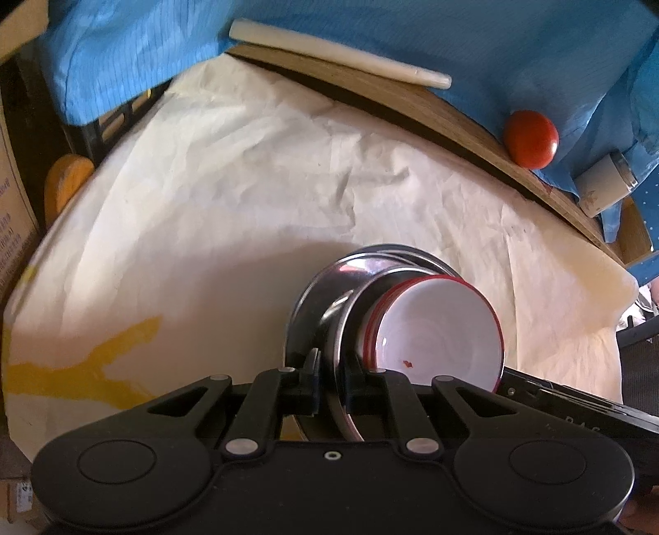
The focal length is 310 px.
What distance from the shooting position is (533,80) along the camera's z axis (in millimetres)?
240

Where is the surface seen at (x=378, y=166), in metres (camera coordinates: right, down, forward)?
(0.049, -0.102, 0.295)

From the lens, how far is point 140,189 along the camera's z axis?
0.601 feet

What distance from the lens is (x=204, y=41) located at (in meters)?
0.197

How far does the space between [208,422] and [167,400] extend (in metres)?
0.017

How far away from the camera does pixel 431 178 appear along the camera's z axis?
31.7cm

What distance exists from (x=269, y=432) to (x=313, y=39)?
0.293 meters

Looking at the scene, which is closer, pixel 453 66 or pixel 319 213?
pixel 319 213

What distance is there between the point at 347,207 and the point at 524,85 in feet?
0.853

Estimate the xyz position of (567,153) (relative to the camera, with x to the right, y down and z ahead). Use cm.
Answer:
(33.4, -16.8, 31.5)

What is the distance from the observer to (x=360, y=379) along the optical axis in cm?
10.7

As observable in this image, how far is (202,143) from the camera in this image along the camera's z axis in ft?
0.758

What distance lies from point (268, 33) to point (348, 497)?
307 millimetres

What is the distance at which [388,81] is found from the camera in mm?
264

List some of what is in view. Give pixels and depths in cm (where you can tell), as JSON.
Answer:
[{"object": "white bottle", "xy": [606, 185]}, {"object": "red tomato", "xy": [531, 137], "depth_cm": 25.9}, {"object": "white rolling pin", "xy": [338, 57], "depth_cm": 23.7}]

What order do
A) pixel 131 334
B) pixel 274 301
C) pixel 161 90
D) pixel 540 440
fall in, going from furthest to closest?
pixel 161 90 → pixel 274 301 → pixel 131 334 → pixel 540 440

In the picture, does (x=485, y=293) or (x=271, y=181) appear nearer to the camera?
(x=271, y=181)

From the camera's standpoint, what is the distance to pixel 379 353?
13.5 cm
